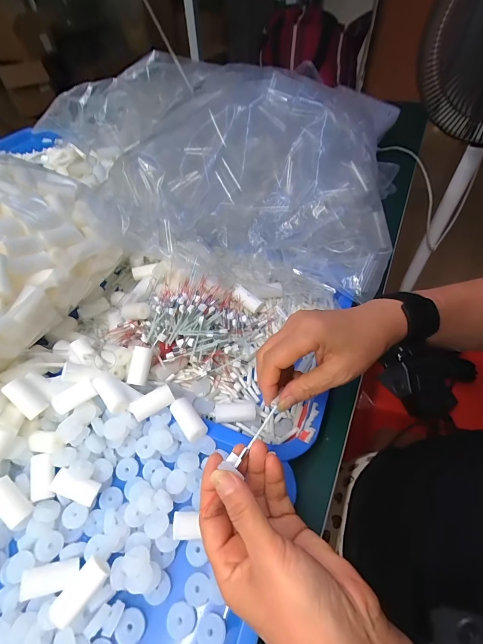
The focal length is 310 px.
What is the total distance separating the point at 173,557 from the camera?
0.850ft

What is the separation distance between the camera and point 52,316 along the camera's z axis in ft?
1.27

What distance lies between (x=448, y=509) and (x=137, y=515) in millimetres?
291

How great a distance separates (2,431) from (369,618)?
314 millimetres

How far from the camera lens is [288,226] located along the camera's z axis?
40.8cm

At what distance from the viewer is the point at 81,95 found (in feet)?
2.14

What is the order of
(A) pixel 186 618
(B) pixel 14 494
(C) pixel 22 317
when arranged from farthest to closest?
(C) pixel 22 317
(B) pixel 14 494
(A) pixel 186 618

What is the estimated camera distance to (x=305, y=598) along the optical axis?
0.523 feet

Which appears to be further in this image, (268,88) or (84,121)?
(84,121)

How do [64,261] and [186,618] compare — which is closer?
[186,618]

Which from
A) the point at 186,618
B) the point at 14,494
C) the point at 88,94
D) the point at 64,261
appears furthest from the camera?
the point at 88,94

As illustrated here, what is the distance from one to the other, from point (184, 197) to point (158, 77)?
0.55 metres

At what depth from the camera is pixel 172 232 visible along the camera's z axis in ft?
1.37

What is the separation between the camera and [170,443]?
305 millimetres

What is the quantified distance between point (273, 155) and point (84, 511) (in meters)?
0.49

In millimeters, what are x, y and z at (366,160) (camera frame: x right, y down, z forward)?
(186, -239, 463)

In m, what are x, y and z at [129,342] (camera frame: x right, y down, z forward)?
(-0.138, 0.026, 0.382)

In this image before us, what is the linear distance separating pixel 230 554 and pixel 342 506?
29.1 cm

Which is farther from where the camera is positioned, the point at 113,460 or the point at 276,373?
the point at 113,460

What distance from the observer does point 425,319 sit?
0.28 meters

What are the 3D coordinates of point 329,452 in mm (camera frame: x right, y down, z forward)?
(92, 136, 321)

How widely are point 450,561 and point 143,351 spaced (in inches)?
13.34

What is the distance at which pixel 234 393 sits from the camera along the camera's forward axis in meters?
0.35
